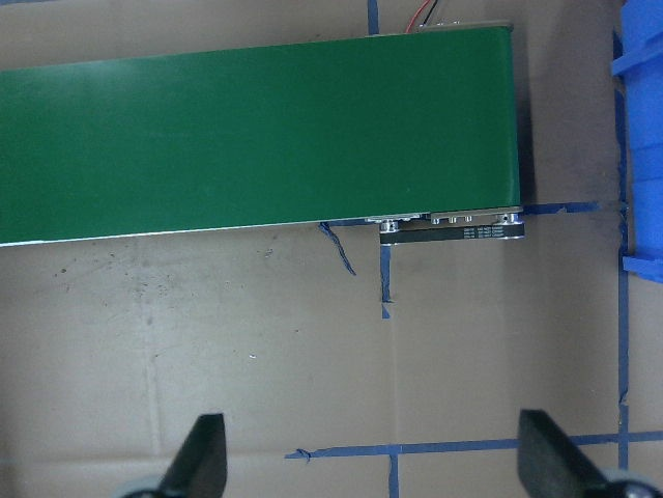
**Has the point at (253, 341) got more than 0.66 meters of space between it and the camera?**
No.

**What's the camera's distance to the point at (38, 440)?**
0.51 meters.

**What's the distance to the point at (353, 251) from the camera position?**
0.49 meters.

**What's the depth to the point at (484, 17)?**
0.47 meters.

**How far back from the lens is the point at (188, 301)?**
0.50 meters.

